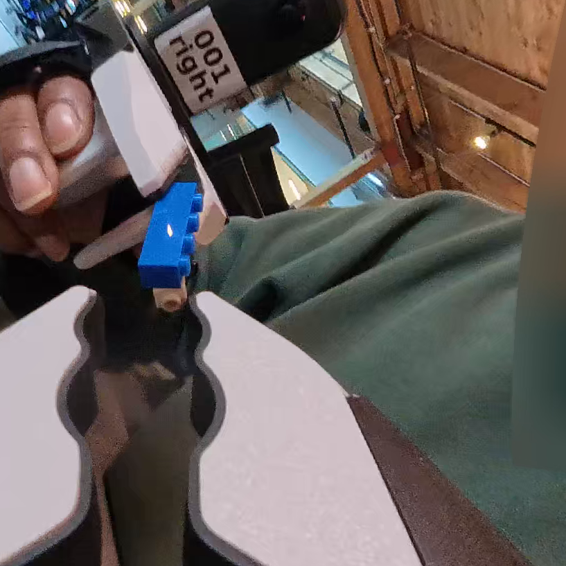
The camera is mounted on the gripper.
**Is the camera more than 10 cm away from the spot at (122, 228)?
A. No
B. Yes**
B

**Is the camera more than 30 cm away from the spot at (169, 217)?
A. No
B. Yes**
A

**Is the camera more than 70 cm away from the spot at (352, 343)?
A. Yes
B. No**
B

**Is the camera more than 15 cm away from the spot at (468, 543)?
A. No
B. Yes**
A

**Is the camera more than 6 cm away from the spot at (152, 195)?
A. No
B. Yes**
B

